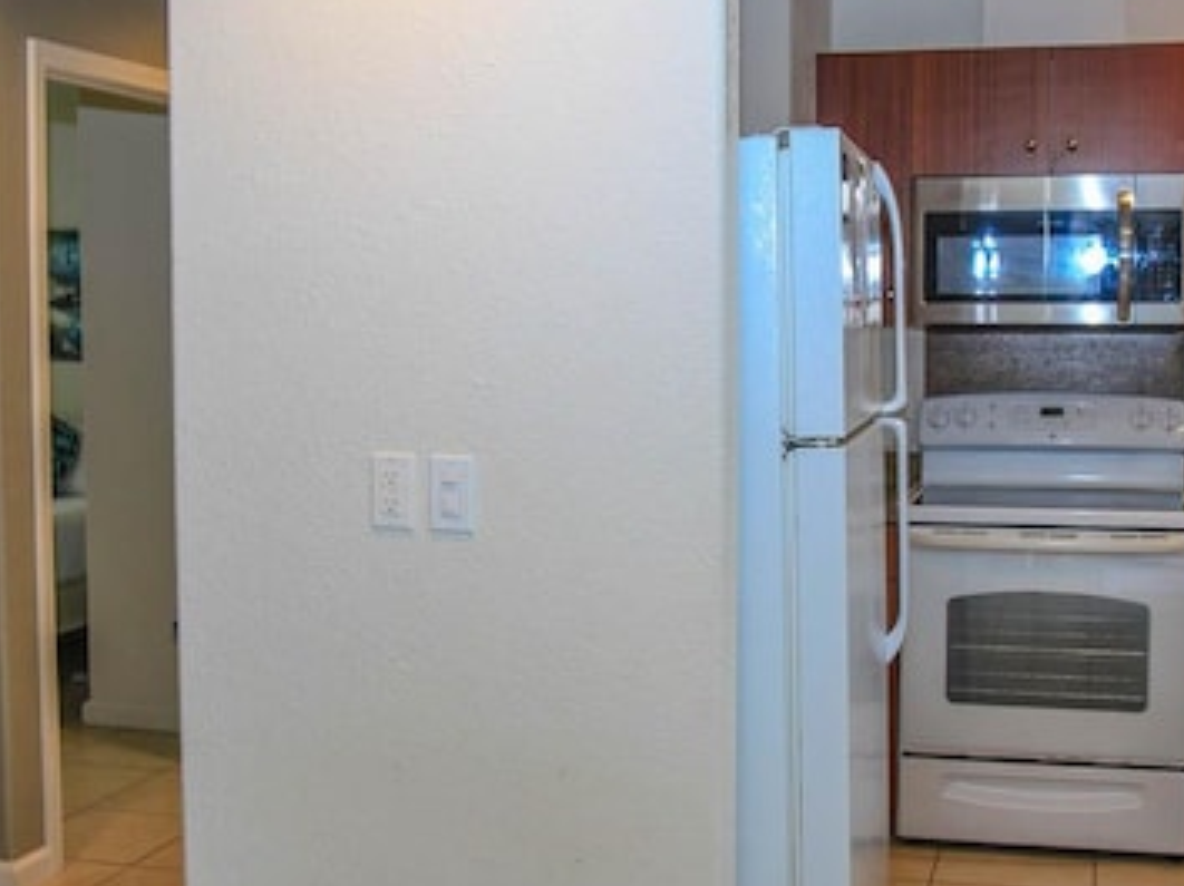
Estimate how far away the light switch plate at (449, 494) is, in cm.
216.8
